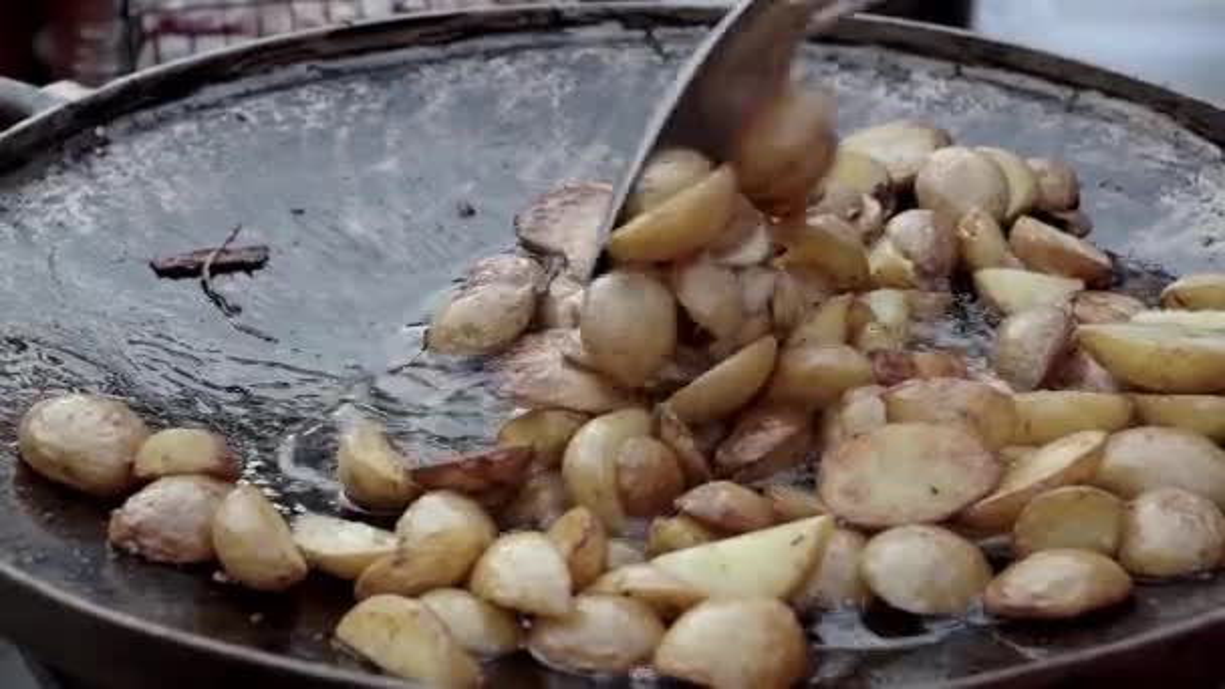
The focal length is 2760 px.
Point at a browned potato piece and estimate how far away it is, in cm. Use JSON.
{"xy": [907, 474], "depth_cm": 81.7}
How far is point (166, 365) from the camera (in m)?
0.913
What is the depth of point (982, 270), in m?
0.969
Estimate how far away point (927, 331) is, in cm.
95.1
